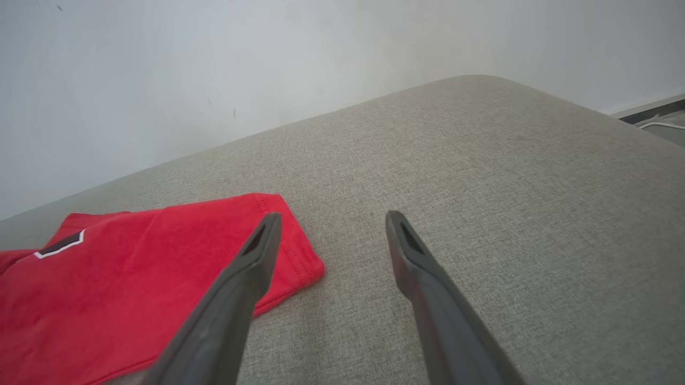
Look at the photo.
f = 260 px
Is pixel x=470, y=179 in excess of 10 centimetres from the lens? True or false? true
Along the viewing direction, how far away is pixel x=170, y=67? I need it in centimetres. Roughly 44.4 centimetres from the viewpoint.
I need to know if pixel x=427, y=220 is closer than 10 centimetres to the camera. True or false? false
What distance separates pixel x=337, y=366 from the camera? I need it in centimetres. Somewhere near 12.7 centimetres.
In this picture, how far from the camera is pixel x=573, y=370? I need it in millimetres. Depth: 104 millimetres.
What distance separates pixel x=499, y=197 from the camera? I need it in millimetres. About 182 millimetres from the camera.
